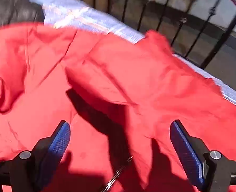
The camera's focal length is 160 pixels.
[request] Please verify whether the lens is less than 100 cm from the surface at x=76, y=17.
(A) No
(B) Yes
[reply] (B)
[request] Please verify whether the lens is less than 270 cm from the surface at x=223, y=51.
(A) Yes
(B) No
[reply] (A)
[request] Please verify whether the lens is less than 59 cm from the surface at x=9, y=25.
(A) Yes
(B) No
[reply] (A)
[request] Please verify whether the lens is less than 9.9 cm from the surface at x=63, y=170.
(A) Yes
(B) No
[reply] (B)
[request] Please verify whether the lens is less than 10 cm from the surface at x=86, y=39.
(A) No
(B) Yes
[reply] (A)
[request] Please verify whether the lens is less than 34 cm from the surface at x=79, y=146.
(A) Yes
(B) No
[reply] (A)
